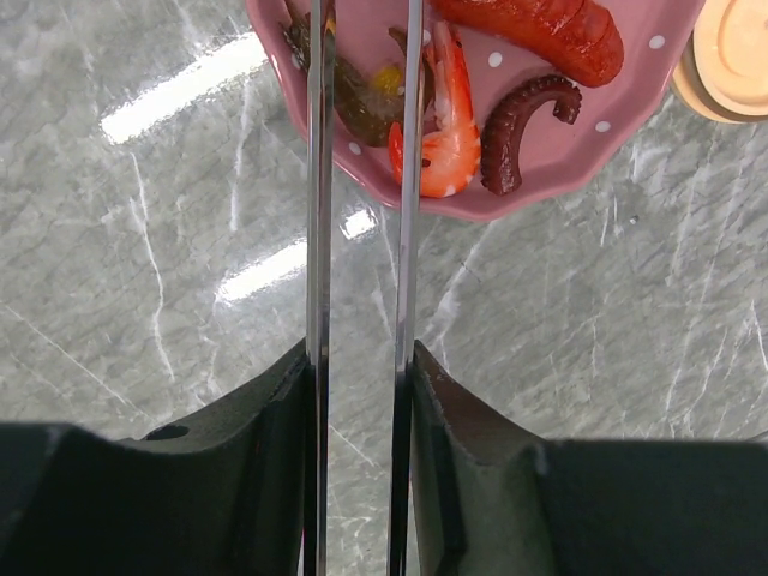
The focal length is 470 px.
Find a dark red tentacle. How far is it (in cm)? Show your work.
Pixel: (528, 114)
Endpoints: (482, 176), (564, 78)
Span in the image = √((564 - 482)² + (176 - 78)²) = 128 px
Real span ≈ 5.7 cm
Distance from the camera = focal length · real span / span in the image = 470 · 5.7 / 128 = 20.9 cm
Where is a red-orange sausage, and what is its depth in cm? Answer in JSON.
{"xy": [540, 24], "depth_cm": 18.9}
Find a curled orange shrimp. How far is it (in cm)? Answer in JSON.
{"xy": [447, 132], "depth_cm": 21.6}
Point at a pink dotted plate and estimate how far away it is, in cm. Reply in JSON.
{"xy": [528, 198], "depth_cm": 23.6}
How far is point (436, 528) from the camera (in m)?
0.075
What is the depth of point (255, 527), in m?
0.076
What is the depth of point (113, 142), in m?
0.217
